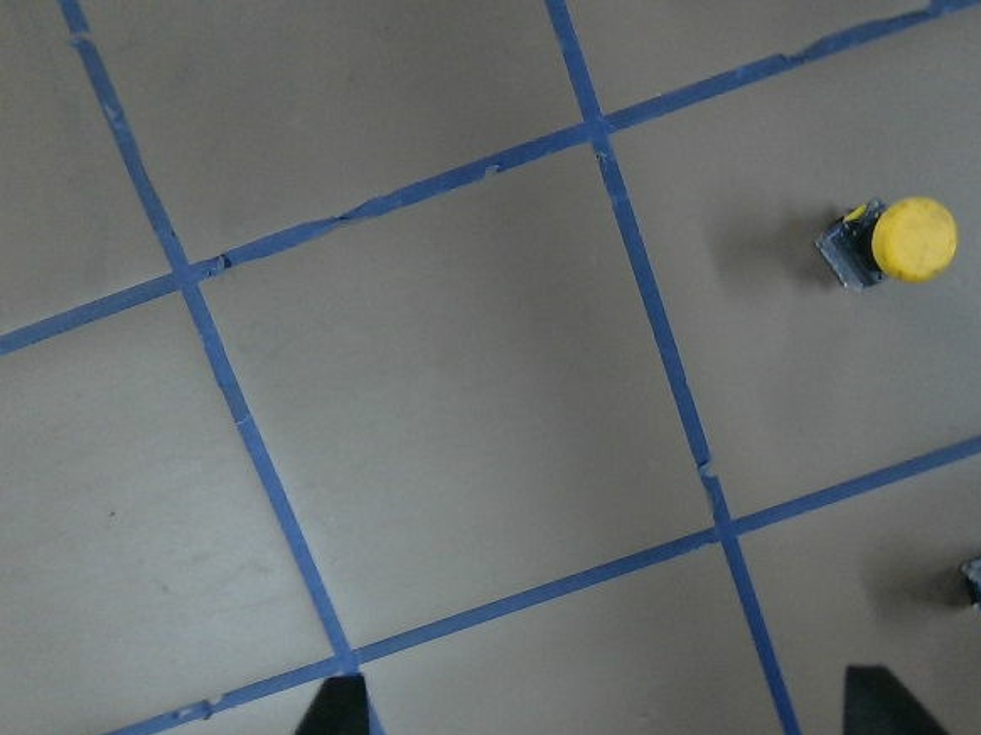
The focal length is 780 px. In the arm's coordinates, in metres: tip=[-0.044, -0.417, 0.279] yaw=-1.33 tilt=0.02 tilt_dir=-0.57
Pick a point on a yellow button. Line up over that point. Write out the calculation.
Yellow button: pixel (916, 235)
Spot straight below the gripper: (559, 455)
Error right in the picture ~ 0.160 m
Error up in the picture ~ 0.110 m
Picture right, in the arm's axes = (cos(yaw), sin(yaw)) = (cos(-1.33), sin(-1.33)) = (0.238, -0.971)
Picture up, in the arm's axes = (-sin(yaw), cos(yaw)) = (0.971, 0.238)
Move = error right * picture right + error up * picture up = 0.160 * (0.238, -0.971) + 0.110 * (0.971, 0.238) = (0.145, -0.129) m
New position = tip + move = (-0.044, -0.417) + (0.145, -0.129) = (0.101, -0.546) m
Distance to move = sqrt(0.145**2 + (-0.129)**2) = 0.194 m
Lined up already (within 0.02 m)? 0.194 >= 0.02, so no
